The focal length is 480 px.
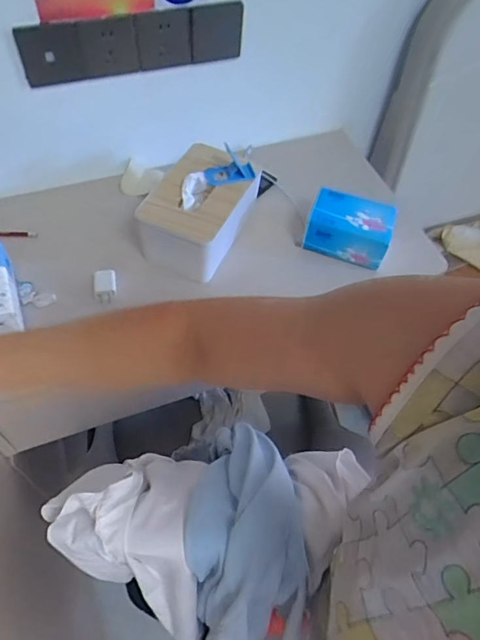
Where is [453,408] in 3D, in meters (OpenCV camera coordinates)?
(0.106, 0.044, 0.239)

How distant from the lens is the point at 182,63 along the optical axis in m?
0.779

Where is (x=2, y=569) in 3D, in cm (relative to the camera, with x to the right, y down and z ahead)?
(-51.7, 54.3, 104.6)

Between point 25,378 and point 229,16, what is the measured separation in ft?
2.196

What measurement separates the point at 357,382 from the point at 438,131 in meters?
0.988

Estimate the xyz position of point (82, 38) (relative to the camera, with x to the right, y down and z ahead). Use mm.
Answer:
(-225, -401, 687)

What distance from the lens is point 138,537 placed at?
476 millimetres

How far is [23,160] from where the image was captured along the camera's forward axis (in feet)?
2.972

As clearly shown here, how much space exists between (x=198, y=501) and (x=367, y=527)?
226 mm

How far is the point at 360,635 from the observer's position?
11.00 inches

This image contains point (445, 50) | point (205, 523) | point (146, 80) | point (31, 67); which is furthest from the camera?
point (445, 50)

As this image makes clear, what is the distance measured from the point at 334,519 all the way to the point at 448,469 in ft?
0.924

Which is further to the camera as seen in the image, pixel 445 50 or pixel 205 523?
pixel 445 50

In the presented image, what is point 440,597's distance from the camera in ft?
0.786

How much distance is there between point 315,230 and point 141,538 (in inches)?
20.86

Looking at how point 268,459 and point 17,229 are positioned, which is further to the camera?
point 17,229

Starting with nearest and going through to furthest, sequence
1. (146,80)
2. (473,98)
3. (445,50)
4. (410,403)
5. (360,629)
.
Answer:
(410,403) → (360,629) → (146,80) → (445,50) → (473,98)

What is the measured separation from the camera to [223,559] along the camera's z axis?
0.460m

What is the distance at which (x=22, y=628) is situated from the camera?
1035 millimetres

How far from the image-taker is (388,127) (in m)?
1.006

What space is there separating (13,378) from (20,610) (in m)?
0.907

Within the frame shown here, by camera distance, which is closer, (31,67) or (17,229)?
(31,67)

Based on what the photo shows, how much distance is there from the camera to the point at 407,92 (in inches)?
37.19
